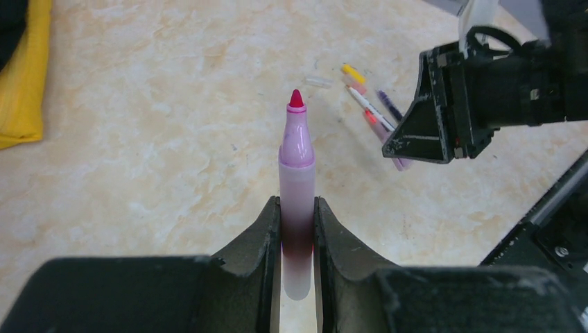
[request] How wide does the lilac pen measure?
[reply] 1.3 cm
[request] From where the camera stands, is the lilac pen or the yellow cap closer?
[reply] the lilac pen
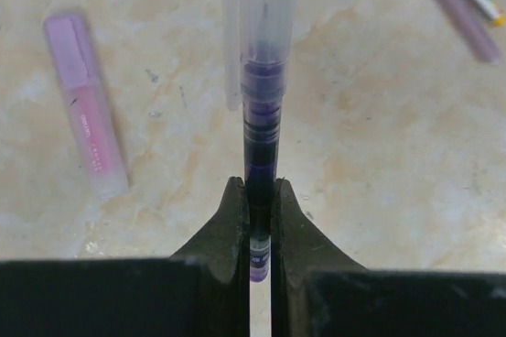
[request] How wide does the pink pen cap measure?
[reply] 2.4 cm
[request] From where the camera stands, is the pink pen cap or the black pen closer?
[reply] the black pen
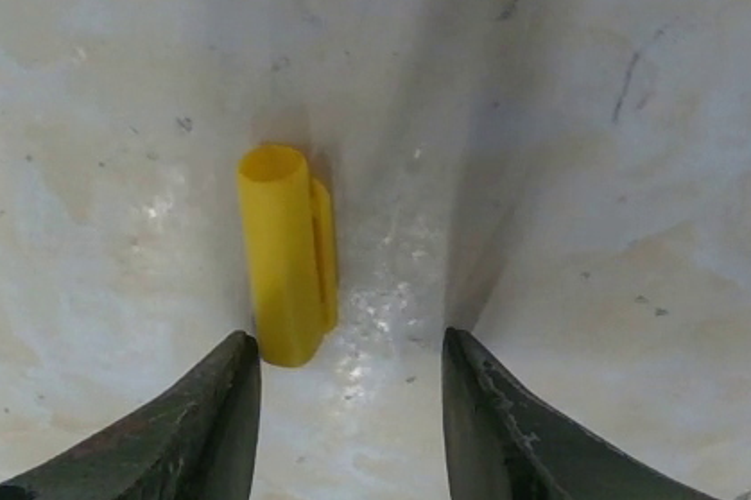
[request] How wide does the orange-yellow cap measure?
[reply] 1.6 cm
